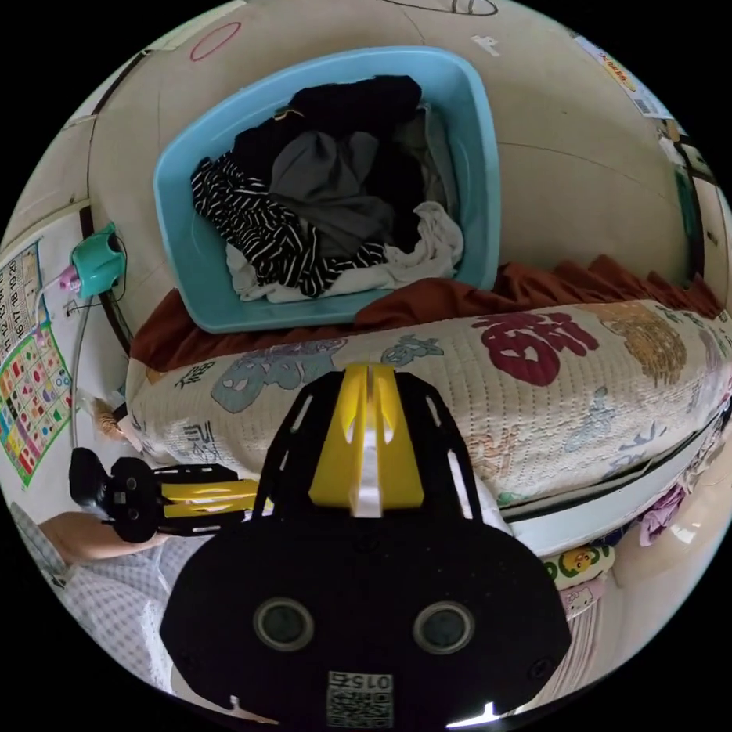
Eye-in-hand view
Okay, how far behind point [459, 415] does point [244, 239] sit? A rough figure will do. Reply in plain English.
Point [244, 239] is 0.22m farther back.

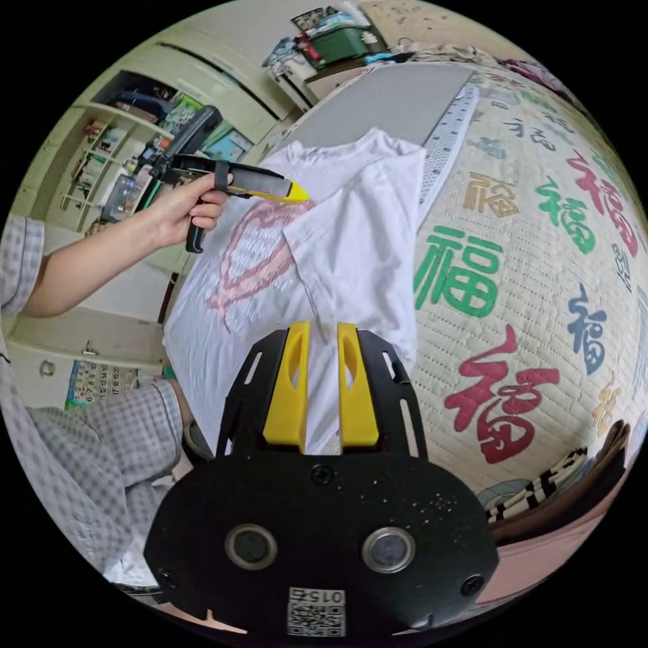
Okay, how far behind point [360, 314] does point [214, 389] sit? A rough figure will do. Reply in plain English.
Point [214, 389] is 0.14m farther back.

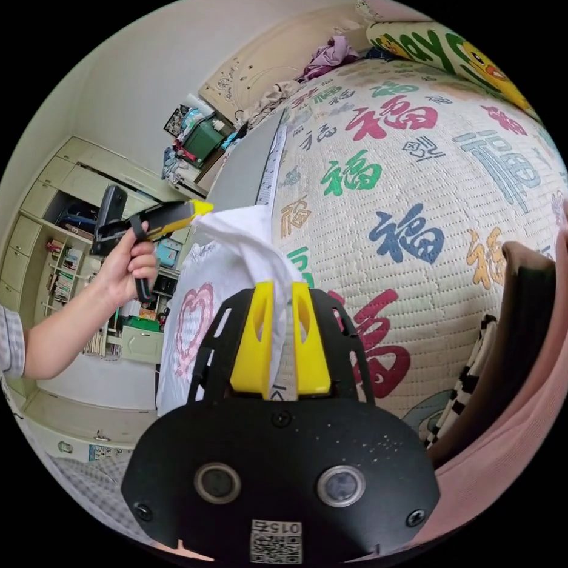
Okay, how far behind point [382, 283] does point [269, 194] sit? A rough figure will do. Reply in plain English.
Point [269, 194] is 0.26m farther back.

